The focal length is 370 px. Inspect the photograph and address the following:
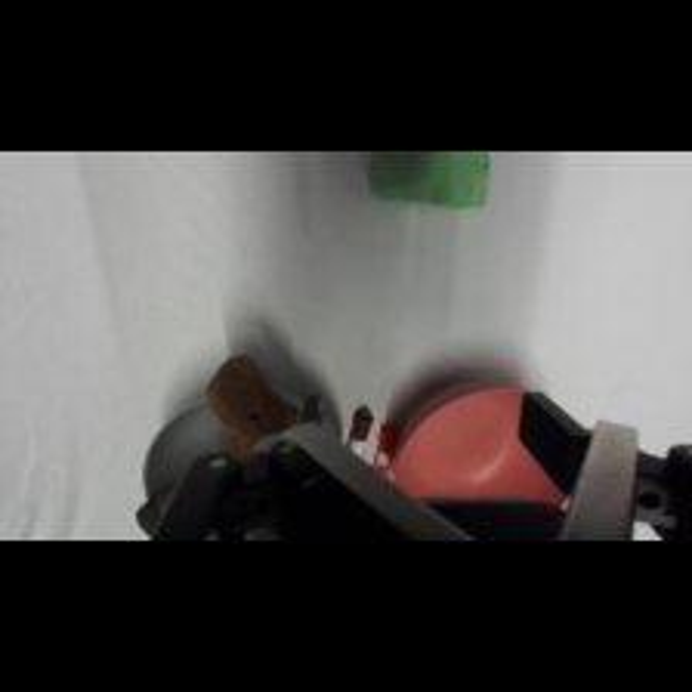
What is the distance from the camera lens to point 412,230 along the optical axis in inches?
12.74

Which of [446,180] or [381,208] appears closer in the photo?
[446,180]

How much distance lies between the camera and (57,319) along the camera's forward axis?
32.6cm

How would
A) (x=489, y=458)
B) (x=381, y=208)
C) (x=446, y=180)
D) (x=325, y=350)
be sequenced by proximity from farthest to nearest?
(x=489, y=458) > (x=325, y=350) > (x=381, y=208) > (x=446, y=180)

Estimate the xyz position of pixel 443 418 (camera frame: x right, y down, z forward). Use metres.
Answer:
(0.097, 0.069, 0.380)

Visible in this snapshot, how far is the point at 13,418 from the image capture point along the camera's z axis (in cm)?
35.2

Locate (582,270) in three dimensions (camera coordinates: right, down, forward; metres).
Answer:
(0.218, -0.075, 0.347)

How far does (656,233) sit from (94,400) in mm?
543

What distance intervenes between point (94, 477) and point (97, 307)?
18.0 cm

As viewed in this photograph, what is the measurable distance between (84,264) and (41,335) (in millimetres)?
79

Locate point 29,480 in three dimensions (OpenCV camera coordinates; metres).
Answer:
(-0.319, 0.131, 0.375)

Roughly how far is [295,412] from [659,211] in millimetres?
367

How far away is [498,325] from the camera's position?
0.359 m

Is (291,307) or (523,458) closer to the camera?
(291,307)

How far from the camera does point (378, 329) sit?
1.152 feet

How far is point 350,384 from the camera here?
0.368 meters

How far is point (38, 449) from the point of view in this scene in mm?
365

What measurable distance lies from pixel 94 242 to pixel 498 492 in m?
0.453

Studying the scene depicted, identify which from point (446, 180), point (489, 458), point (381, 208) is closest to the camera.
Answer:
point (446, 180)

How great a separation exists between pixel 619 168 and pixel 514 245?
0.344 feet

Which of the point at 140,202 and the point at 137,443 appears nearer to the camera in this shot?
the point at 140,202

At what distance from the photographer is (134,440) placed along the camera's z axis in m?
0.370

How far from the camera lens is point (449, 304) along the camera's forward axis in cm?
34.8
